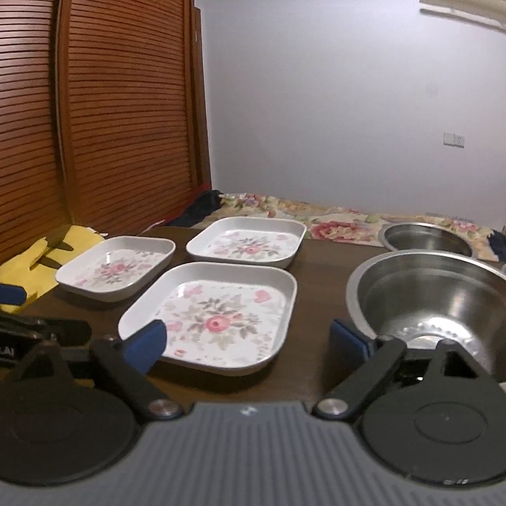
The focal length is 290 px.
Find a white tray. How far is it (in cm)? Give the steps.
Location: (240, 239)
Edges: (197, 235), (299, 245)
Apparent size = √((299 - 197)² + (245 - 235)²) = 102 px
True size ≈ 14.8 cm
Depth = focal length × true size / apparent size = 290 × 14.8 / 102 = 42.1 cm
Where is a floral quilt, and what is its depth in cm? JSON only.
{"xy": [327, 224], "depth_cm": 127.6}
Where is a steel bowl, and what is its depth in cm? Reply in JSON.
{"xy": [398, 236], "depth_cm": 35.8}
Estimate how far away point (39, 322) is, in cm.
13.3
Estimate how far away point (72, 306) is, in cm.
29.6
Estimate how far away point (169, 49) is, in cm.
103.7
